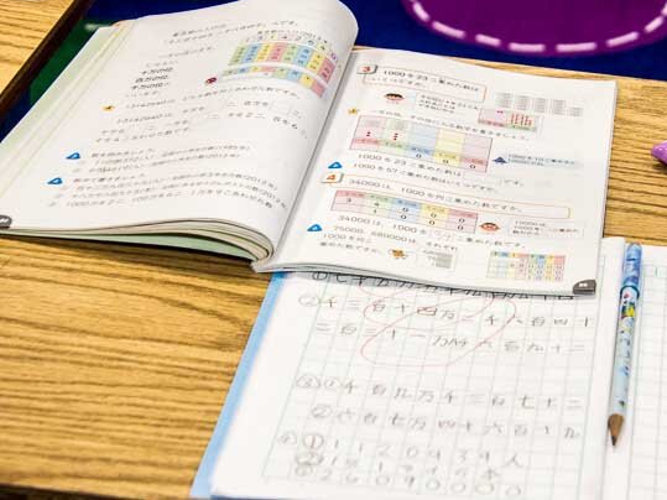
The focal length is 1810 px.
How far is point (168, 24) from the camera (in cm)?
117.0
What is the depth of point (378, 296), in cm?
101.1
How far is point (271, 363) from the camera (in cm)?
97.0
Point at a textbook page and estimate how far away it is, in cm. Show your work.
Position in the image: (457, 176)
Opposite edges: (303, 188), (608, 166)
Span in the image = √((608 − 303)² + (188 − 166)²) = 306 px
Real span ≈ 18.2 cm
Depth = focal length × real span / span in the image = 1810 × 18.2 / 306 = 107.7 cm
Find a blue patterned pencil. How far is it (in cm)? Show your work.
Position in the image: (624, 338)
Opposite edges: (614, 444), (634, 244)
Span in the image = √((634 − 614)² + (444 − 244)²) = 201 px
Real span ≈ 11.0 cm
Depth = focal length × real span / span in the image = 1810 × 11.0 / 201 = 99.1 cm
